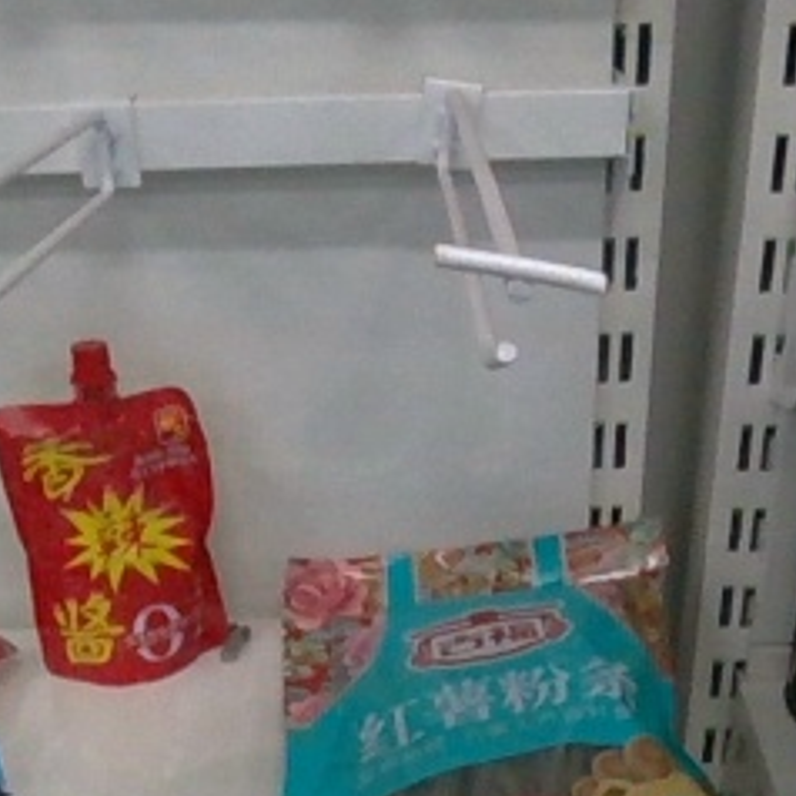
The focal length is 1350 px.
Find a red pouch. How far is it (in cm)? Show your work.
Pixel: (102, 469)
Opposite edges: (20, 533), (212, 487)
Span in the image = sqrt((212 - 20)^2 + (533 - 487)^2) = 197 px
Physical span: about 9.2 cm
Distance from the camera = focal length * physical span / span in the image = 1350 * 9.2 / 197 = 63.0 cm
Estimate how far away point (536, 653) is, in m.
0.611
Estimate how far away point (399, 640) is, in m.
0.655
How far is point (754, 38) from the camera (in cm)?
61.1
